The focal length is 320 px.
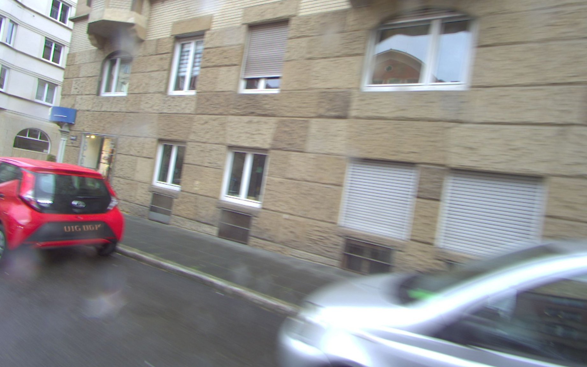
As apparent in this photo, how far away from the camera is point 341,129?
6.71 m

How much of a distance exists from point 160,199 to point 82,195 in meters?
4.80

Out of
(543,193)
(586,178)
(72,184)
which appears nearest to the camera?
(586,178)

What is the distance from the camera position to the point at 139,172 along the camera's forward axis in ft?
33.2

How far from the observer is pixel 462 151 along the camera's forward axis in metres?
5.51

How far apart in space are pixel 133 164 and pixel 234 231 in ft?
15.3

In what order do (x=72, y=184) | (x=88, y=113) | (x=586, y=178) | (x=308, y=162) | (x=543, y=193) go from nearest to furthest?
(x=586, y=178), (x=543, y=193), (x=72, y=184), (x=308, y=162), (x=88, y=113)

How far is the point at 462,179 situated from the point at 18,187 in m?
6.86

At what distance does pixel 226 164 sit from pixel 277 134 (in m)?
1.76

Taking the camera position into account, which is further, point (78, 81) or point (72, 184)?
point (78, 81)

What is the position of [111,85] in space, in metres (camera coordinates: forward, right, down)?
(12.45, -7.17, -3.72)

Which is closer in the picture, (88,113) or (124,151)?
(124,151)

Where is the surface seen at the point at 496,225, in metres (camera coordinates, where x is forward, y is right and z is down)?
(5.27, 3.39, 0.68)

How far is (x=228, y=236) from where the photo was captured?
8.16 metres

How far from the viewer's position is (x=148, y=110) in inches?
400

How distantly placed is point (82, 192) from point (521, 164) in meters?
7.01

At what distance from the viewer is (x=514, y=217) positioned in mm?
5170

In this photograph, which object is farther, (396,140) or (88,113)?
(88,113)

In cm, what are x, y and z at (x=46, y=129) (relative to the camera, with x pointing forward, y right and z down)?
(2540, -1993, -420)

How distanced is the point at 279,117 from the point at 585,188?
5728mm

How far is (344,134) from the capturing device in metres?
6.66

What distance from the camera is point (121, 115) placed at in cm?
1089

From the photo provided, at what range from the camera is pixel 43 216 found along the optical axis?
4.36m
